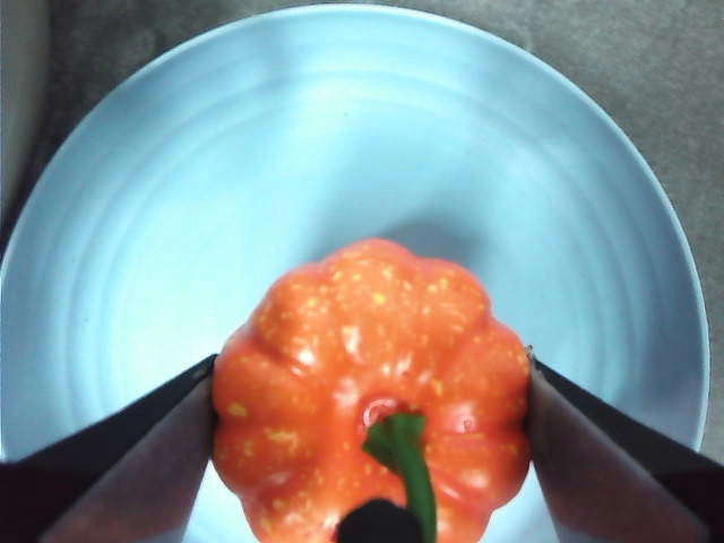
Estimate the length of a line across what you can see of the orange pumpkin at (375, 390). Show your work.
Real size ≈ 7.0 cm
Edges: (213, 390), (526, 390)
Size in pixels = 526 − 213 = 313 px
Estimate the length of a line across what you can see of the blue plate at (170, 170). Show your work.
Real size ≈ 18.8 cm
Edges: (12, 235), (678, 224)
Size in pixels = √((678 − 12)² + (235 − 224)²) = 666 px
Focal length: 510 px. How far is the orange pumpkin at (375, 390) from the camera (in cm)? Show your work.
Depth = focal length × real size ÷ size in pixels = 510 × 7.0 ÷ 313 = 11.4 cm
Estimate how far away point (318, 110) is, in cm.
16.4
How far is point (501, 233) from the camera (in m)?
0.17
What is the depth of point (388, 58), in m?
0.15
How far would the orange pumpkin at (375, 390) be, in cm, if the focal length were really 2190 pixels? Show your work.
Depth = focal length × real size ÷ size in pixels = 2190 × 7.0 ÷ 313 = 49.0 cm
